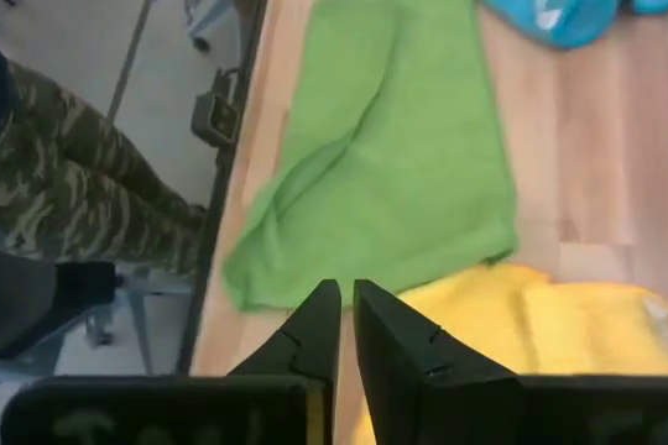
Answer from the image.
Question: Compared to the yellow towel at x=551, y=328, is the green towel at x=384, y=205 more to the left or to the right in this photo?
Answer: Left

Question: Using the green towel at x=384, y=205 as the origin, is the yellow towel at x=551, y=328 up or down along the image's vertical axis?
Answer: Down

